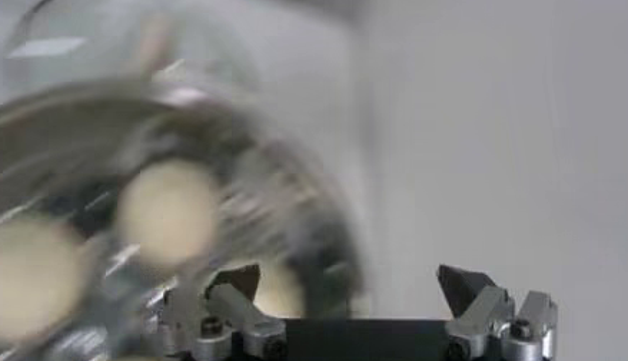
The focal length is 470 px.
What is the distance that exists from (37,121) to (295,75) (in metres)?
0.435

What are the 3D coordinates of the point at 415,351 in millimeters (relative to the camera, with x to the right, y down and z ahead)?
(33, 54, 150)

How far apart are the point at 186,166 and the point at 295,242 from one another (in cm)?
10.9

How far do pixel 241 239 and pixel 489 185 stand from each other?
26.5 cm

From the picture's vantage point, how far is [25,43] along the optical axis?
1.796 ft

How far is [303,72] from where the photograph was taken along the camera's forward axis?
2.337ft

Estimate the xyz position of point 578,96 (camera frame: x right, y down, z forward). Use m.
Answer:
(0.234, -0.074, 0.401)

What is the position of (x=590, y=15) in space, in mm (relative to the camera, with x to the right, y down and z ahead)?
(248, -148, 405)

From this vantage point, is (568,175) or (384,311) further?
(384,311)

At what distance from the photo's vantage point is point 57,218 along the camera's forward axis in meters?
0.346

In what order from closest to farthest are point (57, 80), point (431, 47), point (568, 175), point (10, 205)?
point (10, 205)
point (568, 175)
point (57, 80)
point (431, 47)

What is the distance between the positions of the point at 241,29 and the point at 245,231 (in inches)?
15.93

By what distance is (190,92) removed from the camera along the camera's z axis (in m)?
0.360

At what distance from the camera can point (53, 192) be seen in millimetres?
351

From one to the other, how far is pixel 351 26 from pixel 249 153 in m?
0.492

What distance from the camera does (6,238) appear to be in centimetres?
28.8

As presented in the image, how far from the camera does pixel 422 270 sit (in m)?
0.564

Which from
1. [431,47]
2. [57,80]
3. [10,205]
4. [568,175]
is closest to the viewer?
[10,205]

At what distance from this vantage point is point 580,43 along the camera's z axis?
1.343 ft

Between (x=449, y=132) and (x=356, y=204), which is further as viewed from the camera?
(x=356, y=204)

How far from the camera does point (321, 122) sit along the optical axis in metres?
0.684

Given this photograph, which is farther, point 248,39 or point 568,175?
point 248,39

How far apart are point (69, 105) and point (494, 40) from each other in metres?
0.434
